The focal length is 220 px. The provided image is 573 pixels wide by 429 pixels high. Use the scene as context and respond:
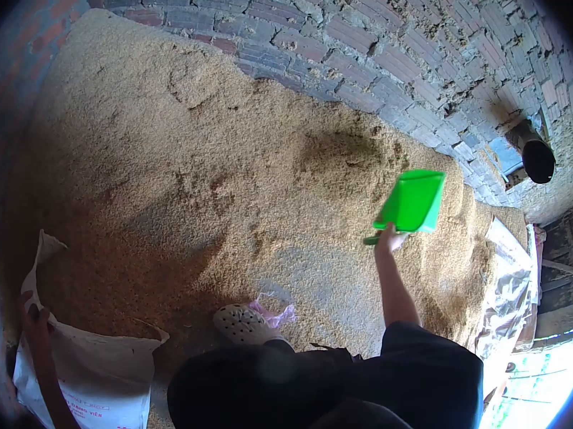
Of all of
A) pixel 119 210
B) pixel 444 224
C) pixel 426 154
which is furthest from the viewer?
pixel 444 224

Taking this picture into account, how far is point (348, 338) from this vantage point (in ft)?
2.302

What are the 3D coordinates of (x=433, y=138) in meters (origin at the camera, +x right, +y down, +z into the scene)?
(0.687, -0.358, 0.808)

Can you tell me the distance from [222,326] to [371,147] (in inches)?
34.27

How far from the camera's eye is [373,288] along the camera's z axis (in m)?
0.815

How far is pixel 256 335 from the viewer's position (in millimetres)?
540

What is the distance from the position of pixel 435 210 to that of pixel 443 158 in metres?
0.467

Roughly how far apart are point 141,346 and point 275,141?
2.517 ft

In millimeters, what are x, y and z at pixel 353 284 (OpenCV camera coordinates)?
(260, 268, 786)

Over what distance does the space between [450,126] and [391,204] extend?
47.2cm

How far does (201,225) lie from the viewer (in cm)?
66.9

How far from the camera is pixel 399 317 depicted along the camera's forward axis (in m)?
0.418

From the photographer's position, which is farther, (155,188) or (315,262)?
(315,262)

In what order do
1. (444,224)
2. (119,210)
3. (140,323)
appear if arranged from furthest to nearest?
(444,224)
(119,210)
(140,323)

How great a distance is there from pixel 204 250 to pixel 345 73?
29.84 inches

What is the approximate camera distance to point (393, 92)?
2.128 ft

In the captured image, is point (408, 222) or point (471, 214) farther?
point (471, 214)

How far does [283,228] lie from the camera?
0.761 metres

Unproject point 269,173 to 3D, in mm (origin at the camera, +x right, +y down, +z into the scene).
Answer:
(-61, -150, 786)

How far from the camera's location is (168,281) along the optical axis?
54.9 cm

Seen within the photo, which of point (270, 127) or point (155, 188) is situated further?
point (270, 127)

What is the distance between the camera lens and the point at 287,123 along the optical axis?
0.767m

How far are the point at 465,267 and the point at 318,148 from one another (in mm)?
1244
